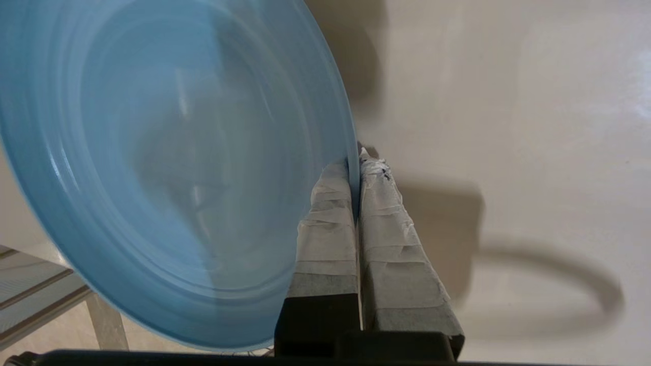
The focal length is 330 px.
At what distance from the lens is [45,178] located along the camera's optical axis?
0.177 m

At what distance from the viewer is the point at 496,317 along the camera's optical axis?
19.9 cm

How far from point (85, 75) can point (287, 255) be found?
0.463 feet

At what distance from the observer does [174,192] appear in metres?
0.197

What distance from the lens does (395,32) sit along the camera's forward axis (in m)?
0.144

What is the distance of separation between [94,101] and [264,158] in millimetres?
99

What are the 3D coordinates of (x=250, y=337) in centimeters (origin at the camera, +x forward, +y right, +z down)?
(16.2, -3.8, 7.7)

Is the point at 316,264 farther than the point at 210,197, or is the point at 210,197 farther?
the point at 210,197

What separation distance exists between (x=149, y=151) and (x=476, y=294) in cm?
21.3

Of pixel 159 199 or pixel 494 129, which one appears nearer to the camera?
pixel 494 129

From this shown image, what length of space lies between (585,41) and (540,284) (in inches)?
5.09

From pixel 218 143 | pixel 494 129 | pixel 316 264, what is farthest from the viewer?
pixel 218 143

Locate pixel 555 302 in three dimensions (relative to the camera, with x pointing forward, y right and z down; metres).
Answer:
(0.184, 0.130, 0.068)

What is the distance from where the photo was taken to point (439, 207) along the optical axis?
180mm

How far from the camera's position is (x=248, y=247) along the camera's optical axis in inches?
7.42

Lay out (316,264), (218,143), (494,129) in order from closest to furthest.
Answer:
(316,264) < (494,129) < (218,143)

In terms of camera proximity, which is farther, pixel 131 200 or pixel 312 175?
pixel 131 200

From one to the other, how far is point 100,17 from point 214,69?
0.189ft

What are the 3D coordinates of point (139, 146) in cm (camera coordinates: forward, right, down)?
(19.1, -11.1, -2.2)

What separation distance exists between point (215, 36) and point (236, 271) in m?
0.126

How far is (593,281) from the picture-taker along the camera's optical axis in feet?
0.546

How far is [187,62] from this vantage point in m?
0.168

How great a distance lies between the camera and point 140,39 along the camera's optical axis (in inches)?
6.40
